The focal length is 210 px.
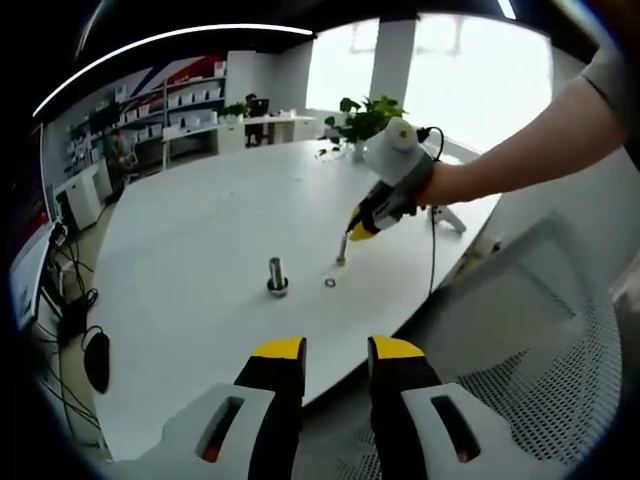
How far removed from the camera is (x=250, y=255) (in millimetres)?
400

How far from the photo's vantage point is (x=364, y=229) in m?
0.32

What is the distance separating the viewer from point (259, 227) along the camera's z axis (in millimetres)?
478

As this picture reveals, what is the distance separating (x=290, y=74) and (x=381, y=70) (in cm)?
262.5

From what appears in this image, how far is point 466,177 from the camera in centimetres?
22.2

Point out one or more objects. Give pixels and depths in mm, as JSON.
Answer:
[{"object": "slim upright stud", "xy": [342, 252], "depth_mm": 393}, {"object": "white table", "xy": [200, 220], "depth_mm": 478}]

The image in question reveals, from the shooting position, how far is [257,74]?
3732mm

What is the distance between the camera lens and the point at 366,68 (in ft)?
8.27

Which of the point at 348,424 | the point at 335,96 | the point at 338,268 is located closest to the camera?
the point at 348,424

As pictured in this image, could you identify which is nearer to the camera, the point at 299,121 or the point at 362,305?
the point at 362,305

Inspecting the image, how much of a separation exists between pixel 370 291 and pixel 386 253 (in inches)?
4.66

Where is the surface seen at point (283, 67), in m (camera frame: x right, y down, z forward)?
(-1.193, -4.159, 3.592)

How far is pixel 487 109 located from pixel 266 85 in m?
4.89

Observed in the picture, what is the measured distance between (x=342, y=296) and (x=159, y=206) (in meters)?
0.66

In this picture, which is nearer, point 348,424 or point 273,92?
point 348,424

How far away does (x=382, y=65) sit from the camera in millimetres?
2058

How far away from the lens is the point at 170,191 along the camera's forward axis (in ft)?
2.00

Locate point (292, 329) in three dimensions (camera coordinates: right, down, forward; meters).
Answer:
(-0.061, 0.124, 0.289)
